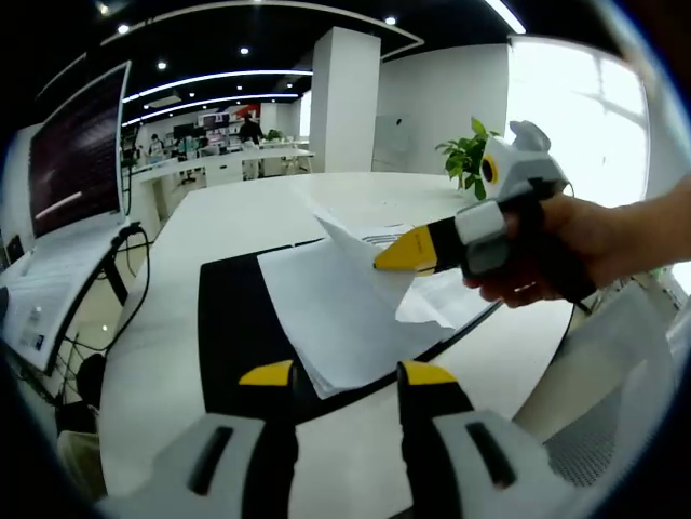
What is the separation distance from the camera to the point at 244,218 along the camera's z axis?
554 mm

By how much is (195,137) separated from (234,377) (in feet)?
19.086

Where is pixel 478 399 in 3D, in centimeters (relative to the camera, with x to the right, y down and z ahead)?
(14.0, 15.0, 17.8)

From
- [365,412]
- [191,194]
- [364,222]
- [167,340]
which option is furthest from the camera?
[191,194]

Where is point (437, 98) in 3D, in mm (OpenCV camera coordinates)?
(1248, -2216, 2386)

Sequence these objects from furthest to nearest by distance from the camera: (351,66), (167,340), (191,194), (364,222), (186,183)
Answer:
(186,183), (351,66), (191,194), (364,222), (167,340)

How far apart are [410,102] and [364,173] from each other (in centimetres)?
263.1

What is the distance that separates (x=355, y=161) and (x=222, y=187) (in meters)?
2.410

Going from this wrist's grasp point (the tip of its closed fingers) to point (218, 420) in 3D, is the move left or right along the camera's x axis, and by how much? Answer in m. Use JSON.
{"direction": "left", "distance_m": 0.046}

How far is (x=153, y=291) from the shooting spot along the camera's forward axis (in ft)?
0.933

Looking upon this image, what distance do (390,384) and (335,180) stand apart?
36.59 inches

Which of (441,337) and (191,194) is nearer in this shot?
(441,337)

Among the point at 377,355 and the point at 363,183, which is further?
the point at 363,183

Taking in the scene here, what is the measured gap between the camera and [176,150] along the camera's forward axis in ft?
12.690

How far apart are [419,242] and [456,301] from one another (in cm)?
19.9

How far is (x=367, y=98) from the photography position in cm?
251.2

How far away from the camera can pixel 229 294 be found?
303 mm

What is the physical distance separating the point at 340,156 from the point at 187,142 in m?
4.024

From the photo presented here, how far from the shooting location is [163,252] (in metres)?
0.391

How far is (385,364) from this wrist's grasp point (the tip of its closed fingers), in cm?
12.3

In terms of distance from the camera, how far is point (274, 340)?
24.4 cm

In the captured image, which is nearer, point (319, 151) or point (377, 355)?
point (377, 355)

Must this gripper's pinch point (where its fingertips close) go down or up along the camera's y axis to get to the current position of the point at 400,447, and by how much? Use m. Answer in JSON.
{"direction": "down", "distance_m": 0.106}

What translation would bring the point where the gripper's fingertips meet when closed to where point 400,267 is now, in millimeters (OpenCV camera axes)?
(35, -52, 49)

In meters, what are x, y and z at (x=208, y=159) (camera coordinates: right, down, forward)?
(-1.677, -1.206, 2.183)

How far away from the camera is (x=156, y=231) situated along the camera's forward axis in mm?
1956

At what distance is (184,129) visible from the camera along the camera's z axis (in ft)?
11.798
